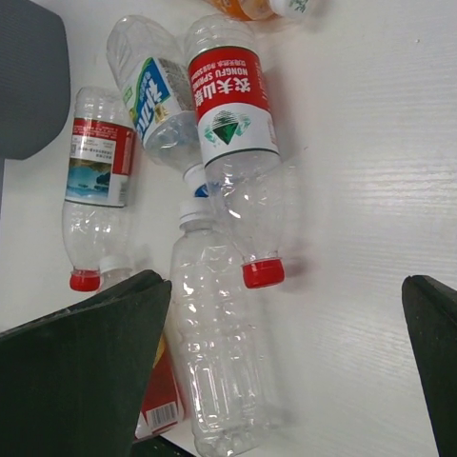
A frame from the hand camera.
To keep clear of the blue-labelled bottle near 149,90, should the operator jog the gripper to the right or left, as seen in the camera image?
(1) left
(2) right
2
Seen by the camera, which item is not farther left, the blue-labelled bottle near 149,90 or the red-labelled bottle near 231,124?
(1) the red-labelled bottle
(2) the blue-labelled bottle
1
